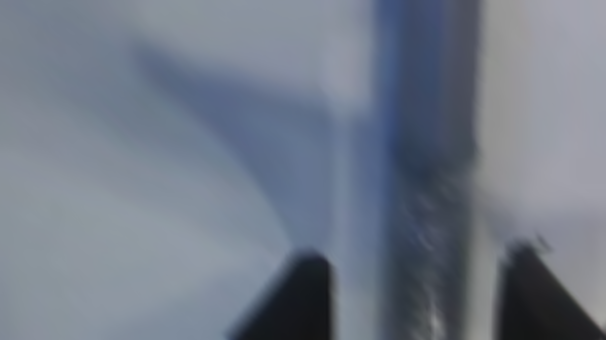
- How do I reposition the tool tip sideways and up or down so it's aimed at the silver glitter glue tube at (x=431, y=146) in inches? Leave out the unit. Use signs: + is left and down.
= -0.1, -1.0
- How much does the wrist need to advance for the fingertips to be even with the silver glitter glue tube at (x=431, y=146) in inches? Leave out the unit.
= 0.2
